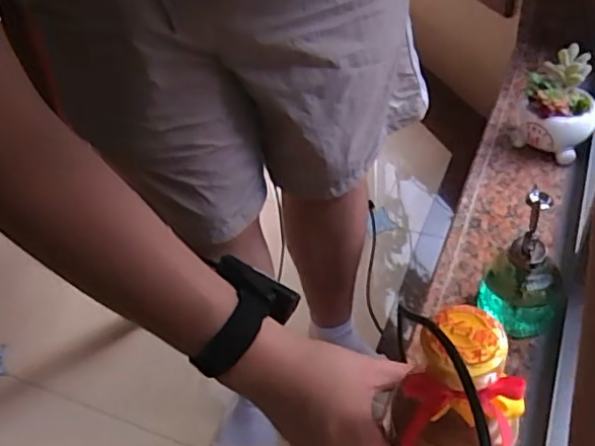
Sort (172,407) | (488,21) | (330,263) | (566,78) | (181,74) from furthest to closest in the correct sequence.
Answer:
1. (488,21)
2. (172,407)
3. (330,263)
4. (566,78)
5. (181,74)

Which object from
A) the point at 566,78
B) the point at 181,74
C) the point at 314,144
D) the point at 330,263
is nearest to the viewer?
the point at 181,74

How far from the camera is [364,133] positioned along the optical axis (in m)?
0.677

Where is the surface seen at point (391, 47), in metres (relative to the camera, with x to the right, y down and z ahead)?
(0.099, -0.184, 0.623)

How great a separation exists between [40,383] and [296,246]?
0.610 metres

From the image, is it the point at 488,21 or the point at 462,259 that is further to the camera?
the point at 488,21

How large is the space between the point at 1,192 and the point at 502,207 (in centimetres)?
56.3

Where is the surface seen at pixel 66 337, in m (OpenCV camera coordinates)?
(-0.442, 0.218, 1.154)

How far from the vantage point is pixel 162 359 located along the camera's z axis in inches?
42.89

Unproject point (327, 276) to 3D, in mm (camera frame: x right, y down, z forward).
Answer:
(43, 75, 846)

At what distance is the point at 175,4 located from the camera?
0.508 metres

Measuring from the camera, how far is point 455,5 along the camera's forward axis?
129.6cm

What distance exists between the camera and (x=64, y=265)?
39.2cm

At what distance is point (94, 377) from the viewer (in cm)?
112.2

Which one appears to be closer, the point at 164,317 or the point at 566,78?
the point at 164,317

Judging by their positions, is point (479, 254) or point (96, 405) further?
point (96, 405)

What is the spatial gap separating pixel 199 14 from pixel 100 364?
2.648 ft

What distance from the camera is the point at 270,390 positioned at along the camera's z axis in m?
0.415

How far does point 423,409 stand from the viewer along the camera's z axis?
0.364 meters

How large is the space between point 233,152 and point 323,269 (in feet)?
0.857

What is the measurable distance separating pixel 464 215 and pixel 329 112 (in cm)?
22.2

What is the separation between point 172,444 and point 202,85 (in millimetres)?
686

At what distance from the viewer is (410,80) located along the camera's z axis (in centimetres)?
71.7
